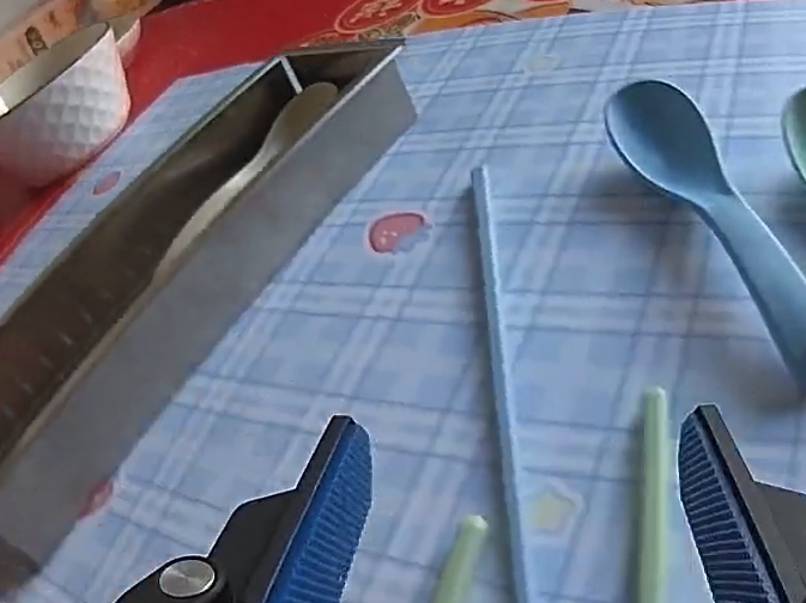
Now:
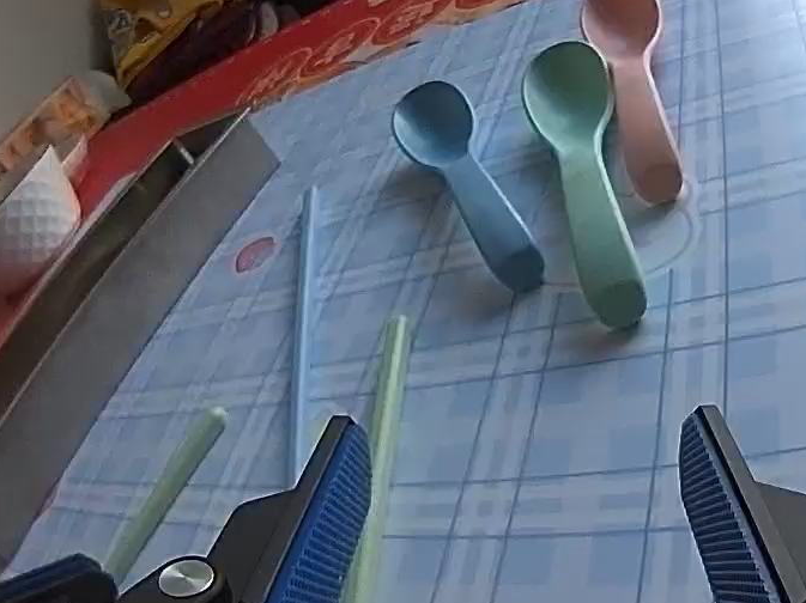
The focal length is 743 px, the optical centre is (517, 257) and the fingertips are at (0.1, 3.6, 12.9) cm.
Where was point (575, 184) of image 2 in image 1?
out of view
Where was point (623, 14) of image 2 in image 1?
out of view
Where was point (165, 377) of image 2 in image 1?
[277, 371]
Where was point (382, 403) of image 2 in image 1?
[651, 504]
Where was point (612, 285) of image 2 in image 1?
out of view
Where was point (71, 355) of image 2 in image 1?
[151, 321]
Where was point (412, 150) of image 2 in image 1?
[639, 164]
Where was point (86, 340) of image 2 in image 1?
[172, 303]
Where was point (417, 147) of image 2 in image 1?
[647, 164]
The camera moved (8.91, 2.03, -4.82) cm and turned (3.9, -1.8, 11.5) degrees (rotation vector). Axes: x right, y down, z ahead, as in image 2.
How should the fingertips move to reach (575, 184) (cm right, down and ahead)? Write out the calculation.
In image 1: out of view, so can't triangulate
Estimated depth: about 22.2 cm
Right of the camera = (x - centre x) * depth / focal length = (575 - 517) * 22.2 / 743 = 1.7 cm
Down from the camera = (y - centre y) * depth / focal length = (184 - 257) * 22.2 / 743 = -2.2 cm
Offset = (right, down, depth) - fingertips = (1.7, -2.2, 22.2) - (0.1, 3.6, 12.9) = (1.6, -5.8, 9.3) cm
Would closing now pinch that exact spot? no
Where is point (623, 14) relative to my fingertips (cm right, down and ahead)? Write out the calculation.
In image 1: out of view, so can't triangulate
Estimated depth: about 30.9 cm
Right of the camera: about 4.6 cm
Down from the camera: about -10.6 cm
Offset = (right, down, depth) - fingertips = (4.6, -10.6, 30.9) - (0.1, 3.6, 12.9) = (4.5, -14.2, 18.0) cm
Would closing now pinch that exact spot? no
